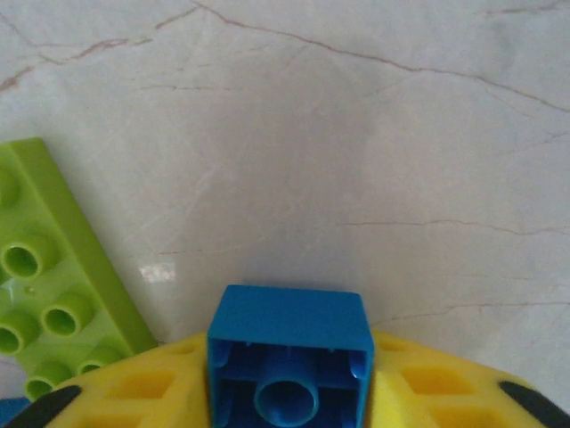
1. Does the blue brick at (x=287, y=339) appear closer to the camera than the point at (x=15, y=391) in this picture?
yep
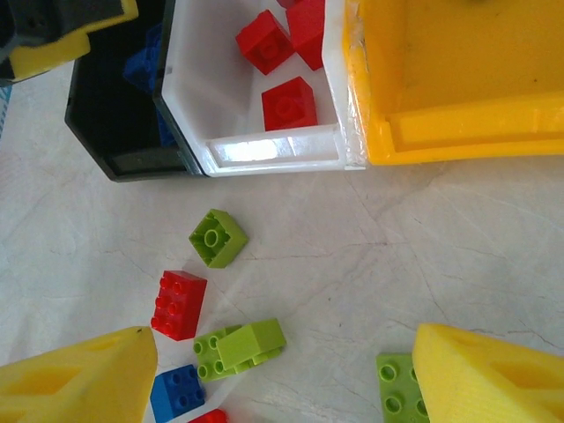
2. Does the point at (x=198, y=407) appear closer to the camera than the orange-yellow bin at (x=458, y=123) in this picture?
nope
